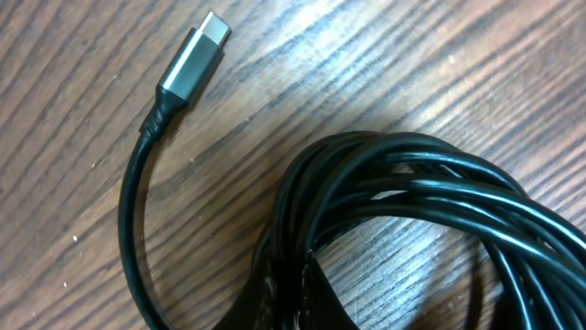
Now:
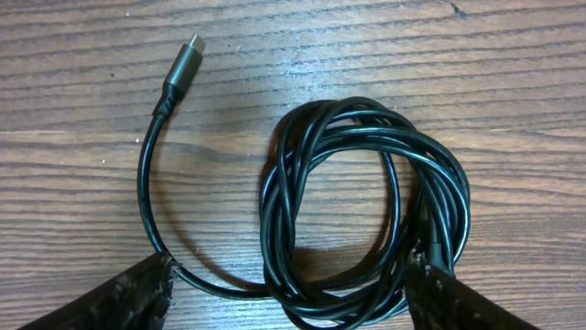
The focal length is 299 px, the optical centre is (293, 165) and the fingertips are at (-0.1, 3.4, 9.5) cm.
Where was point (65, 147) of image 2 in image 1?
[24, 296]
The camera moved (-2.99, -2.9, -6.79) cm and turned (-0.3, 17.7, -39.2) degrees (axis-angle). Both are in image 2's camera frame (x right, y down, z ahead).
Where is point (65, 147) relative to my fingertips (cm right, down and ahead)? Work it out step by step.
In image 1: (24, 296)
Lens distortion: small
Without the rotation = (24, 296) rotated by (0.3, -17.7, 39.2) degrees = (-256, 18)
Disparity in x = -256 - 65 = -321 px
Pixels from centre = -256 - 293 = -549 px
Depth = (focal length * move right - pixels from centre * move ahead) / disparity = (299 * (-2.99) - (-549) * (-6.79)) / (-321) = (-894.01 - 3727.71) / (-321) = -4621.72 / (-321) = 14.4 cm
Right of the camera ≈ -11.2 cm
Down from the camera ≈ -0.9 cm
Offset = (right, down, depth) - fingertips = (-11.2, -0.9, 14.4) - (-0.1, 3.4, 9.5) = (-11.1, -4.3, 4.9) cm
Between the fingers? no
